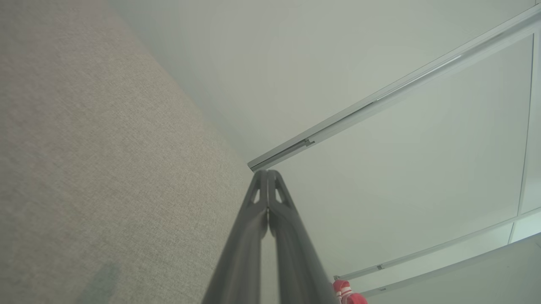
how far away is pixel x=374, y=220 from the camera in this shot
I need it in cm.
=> Maybe 100 centimetres.
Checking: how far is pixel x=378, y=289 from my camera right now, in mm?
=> 1138 millimetres, roughly.
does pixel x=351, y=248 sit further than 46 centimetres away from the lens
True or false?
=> True.
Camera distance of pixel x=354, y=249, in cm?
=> Close to 112 centimetres.
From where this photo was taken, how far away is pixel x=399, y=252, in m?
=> It's roughly 1.15 metres from the lens.
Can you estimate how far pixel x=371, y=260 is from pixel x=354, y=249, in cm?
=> It's about 17 centimetres.
